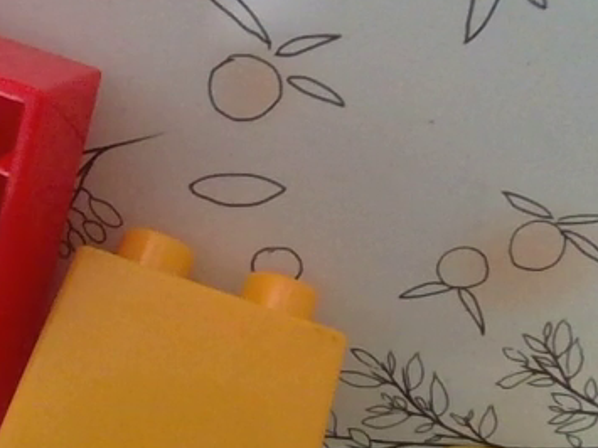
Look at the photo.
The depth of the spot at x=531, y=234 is 3.3 in.
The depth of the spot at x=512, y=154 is 3.1 in.
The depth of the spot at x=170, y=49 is 2.9 in.
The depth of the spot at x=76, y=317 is 2.7 in.
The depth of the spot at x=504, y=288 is 3.3 in.
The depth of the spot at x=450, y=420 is 3.6 in.
